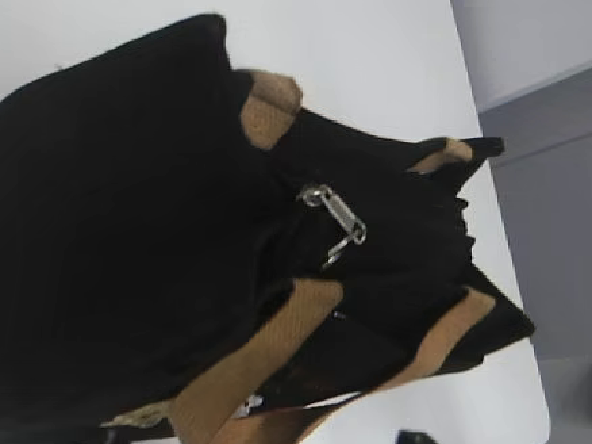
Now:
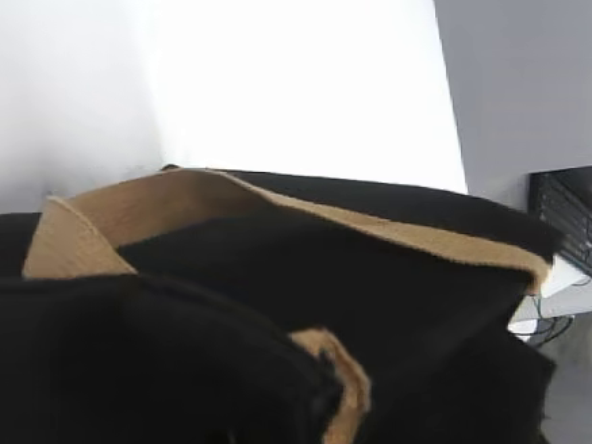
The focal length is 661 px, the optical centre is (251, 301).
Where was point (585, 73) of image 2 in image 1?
out of view
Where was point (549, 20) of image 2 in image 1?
out of view
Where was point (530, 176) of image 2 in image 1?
out of view
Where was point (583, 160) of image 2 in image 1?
out of view
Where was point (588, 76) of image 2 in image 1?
out of view
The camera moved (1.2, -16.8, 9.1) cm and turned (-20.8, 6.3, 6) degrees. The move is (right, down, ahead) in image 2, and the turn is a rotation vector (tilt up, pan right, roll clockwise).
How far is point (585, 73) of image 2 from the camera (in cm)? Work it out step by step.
Same point in image 1: out of view, so can't triangulate
Estimated depth ≈ 81.6 cm
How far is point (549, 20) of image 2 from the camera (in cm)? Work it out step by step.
Same point in image 1: out of view, so can't triangulate
Estimated depth ≈ 79.0 cm
